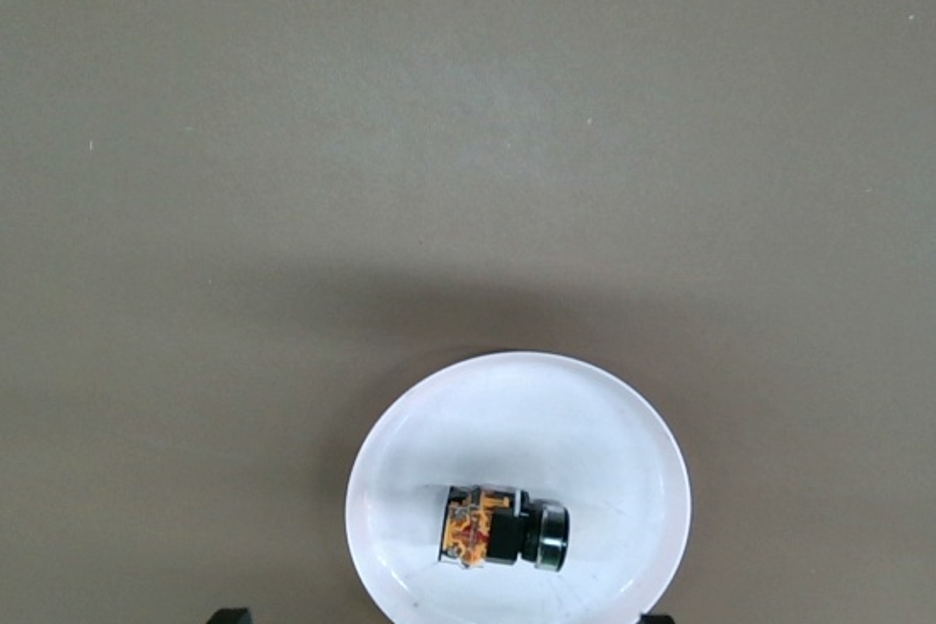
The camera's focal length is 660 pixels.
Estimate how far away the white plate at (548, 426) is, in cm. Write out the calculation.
True span ≈ 18.3 cm
Edges: (346, 510), (689, 510)
Span in pixels = 689 - 346 = 343 px
Distance = focal length · true span / span in pixels = 660 · 18.3 / 343 = 35.2 cm
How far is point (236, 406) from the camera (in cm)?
34.9
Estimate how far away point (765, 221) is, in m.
0.335
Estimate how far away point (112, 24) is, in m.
0.302
